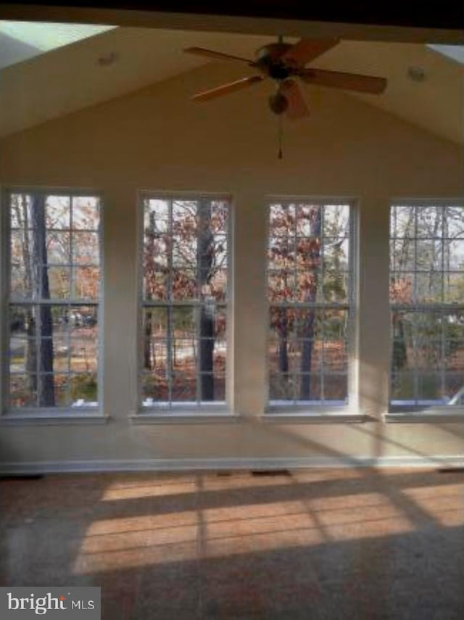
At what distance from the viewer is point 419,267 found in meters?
5.35

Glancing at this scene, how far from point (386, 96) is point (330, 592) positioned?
3.86 meters

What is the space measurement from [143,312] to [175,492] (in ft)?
5.19

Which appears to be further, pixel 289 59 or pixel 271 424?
pixel 271 424

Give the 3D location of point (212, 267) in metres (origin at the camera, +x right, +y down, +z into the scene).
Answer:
(-0.17, -0.38, 5.23)

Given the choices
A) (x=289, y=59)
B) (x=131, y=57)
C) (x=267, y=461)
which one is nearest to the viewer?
(x=289, y=59)

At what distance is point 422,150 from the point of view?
17.2 feet

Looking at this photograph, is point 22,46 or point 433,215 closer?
point 22,46

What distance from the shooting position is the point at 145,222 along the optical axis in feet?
16.9

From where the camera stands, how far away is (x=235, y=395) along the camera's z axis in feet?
16.9

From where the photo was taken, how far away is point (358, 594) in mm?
2943

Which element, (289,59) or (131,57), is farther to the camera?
(131,57)

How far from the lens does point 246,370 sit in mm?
5156

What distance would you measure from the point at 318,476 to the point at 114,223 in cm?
277

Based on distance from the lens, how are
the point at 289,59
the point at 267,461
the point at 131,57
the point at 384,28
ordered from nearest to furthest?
the point at 384,28
the point at 289,59
the point at 131,57
the point at 267,461

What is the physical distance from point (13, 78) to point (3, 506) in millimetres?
2971

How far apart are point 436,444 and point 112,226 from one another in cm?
349

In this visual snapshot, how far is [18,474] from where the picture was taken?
193 inches

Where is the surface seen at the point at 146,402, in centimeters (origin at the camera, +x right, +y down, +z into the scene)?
(-77, 82, 519)

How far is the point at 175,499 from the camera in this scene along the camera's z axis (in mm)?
4332

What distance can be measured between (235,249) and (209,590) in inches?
115

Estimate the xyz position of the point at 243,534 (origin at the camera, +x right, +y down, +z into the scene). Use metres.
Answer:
(0.07, 1.42, 3.68)

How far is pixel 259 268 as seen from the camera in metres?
5.16
